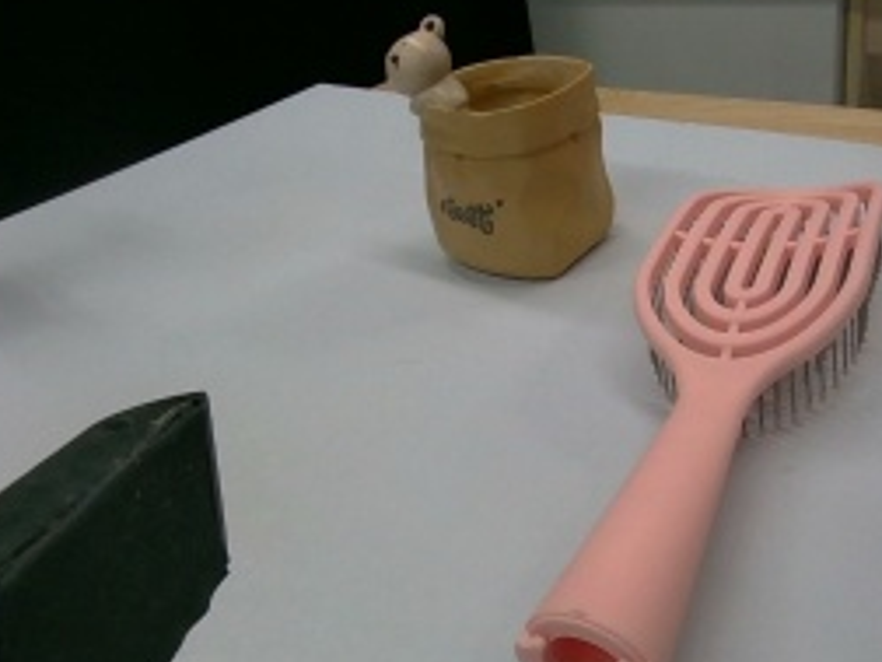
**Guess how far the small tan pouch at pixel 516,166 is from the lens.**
30.2 cm

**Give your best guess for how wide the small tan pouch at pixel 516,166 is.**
7.7 cm

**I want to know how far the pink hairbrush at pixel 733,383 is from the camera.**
21.5 cm

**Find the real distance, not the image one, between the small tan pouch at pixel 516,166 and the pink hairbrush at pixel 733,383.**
13.6 cm

